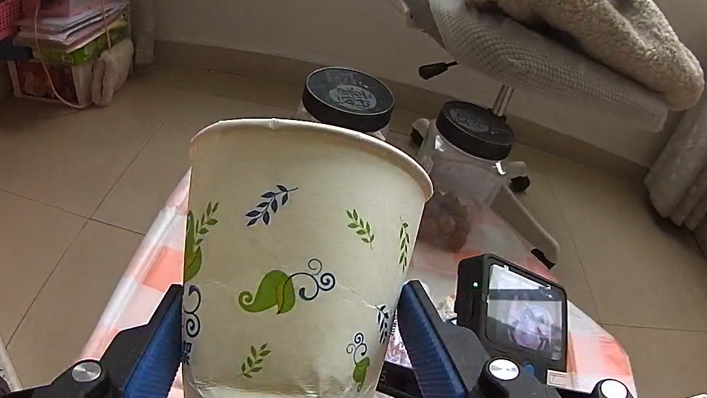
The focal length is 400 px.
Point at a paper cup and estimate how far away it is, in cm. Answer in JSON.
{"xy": [304, 214], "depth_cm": 9.6}
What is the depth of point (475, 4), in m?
0.47
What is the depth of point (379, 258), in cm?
10.1
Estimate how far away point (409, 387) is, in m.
0.20
